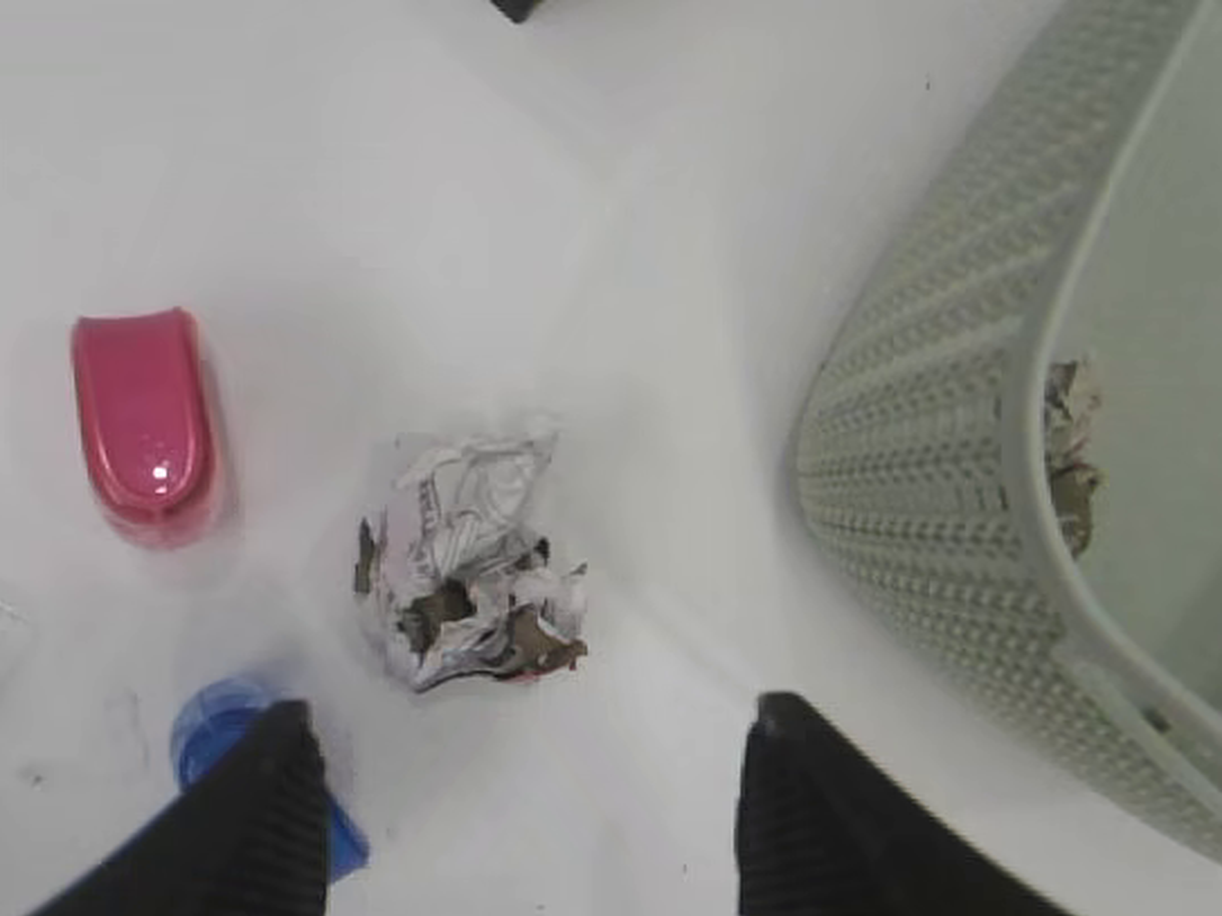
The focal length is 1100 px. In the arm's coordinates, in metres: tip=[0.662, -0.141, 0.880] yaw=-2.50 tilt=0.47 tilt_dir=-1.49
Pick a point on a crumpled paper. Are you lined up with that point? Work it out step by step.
Crumpled paper: pixel (471, 561)
Where the gripper would land: (408, 631)
Offset right in the image ≈ 0.010 m
Offset up in the image ≈ 0.011 m
Image right, in the arm's axes = (cos(yaw), sin(yaw)) = (cos(-2.50), sin(-2.50)) = (-0.801, -0.598)
Image up, in the arm's axes = (-sin(yaw), cos(yaw)) = (0.598, -0.801)
Move = offset right · image right + offset up · image up = 0.010 · (-0.801, -0.598) + 0.011 · (0.598, -0.801) = (-0.001, -0.015) m
Goal = tip + move = (0.662, -0.141) + (-0.001, -0.015) = (0.661, -0.156) m
Length of the move = √((-0.001)² + (-0.015)²) = 0.015 m
Lined up (within 0.02 m)? 0.015 < 0.02, so yes
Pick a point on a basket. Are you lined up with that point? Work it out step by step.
Basket: pixel (937, 408)
Where the gripper would land: (408, 631)
Offset right in the image ≈ 0.070 m
Offset up in the image ≈ 0.037 m
Image right, in the arm's axes = (cos(yaw), sin(yaw)) = (cos(-2.50), sin(-2.50)) = (-0.801, -0.598)
Image up, in the arm's axes = (-sin(yaw), cos(yaw)) = (0.598, -0.801)
Move = offset right · image right + offset up · image up = 0.070 · (-0.801, -0.598) + 0.037 · (0.598, -0.801) = (-0.034, -0.071) m
Goal = tip + move = (0.662, -0.141) + (-0.034, -0.071) = (0.628, -0.212) m
Length of the move = √((-0.034)² + (-0.071)²) = 0.079 m
Lined up (within 0.02 m)? 0.079 ≥ 0.02, so no
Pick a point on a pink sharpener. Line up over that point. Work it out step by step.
Pink sharpener: pixel (147, 421)
Where the gripper would land: (408, 631)
Offset right in the image ≈ -0.041 m
Offset up in the image ≈ 0.035 m
Image right, in the arm's axes = (cos(yaw), sin(yaw)) = (cos(-2.50), sin(-2.50)) = (-0.801, -0.598)
Image up, in the arm's axes = (-sin(yaw), cos(yaw)) = (0.598, -0.801)
Move = offset right · image right + offset up · image up = -0.041 · (-0.801, -0.598) + 0.035 · (0.598, -0.801) = (0.054, -0.004) m
Goal = tip + move = (0.662, -0.141) + (0.054, -0.004) = (0.716, -0.145) m
Length of the move = √(0.054² + (-0.004)²) = 0.054 m
Lined up before moving (within 0.02 m)? 0.054 ≥ 0.02, so no
